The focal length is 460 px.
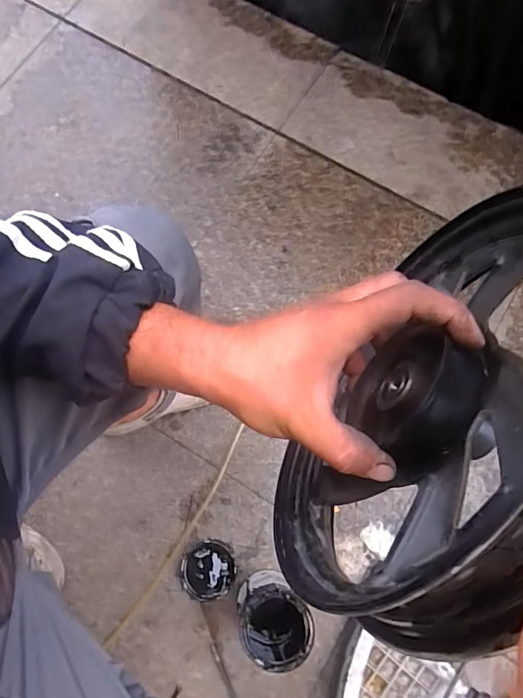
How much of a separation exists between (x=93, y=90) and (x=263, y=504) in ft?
3.22

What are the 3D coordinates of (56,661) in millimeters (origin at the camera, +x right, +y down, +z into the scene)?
(-233, 353, 499)

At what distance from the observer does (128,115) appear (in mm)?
1020

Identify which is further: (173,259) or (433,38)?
(433,38)

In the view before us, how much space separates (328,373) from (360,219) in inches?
32.27

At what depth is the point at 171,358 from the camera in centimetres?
27.7

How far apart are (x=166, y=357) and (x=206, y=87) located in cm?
97.6

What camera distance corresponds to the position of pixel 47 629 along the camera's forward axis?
0.51 metres

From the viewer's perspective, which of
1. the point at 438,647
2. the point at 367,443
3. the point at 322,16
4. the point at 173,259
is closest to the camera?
the point at 438,647

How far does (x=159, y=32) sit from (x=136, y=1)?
11.0 cm

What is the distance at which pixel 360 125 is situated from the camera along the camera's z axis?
1.06 metres

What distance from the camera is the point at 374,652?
77.9 cm

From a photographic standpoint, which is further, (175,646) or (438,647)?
(175,646)

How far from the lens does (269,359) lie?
26.6cm

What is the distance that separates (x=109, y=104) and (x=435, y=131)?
0.74 meters

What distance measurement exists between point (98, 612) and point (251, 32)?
1279 millimetres

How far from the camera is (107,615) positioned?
30.00 inches

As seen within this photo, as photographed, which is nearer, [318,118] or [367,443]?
[367,443]

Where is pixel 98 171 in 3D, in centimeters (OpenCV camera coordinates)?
(-35.4, -38.3, 96.6)

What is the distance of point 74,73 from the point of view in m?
1.03

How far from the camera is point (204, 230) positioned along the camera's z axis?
0.96 meters

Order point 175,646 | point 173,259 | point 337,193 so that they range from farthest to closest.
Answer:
point 337,193, point 175,646, point 173,259

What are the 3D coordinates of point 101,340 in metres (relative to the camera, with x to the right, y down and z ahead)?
(-0.102, -0.005, 0.284)
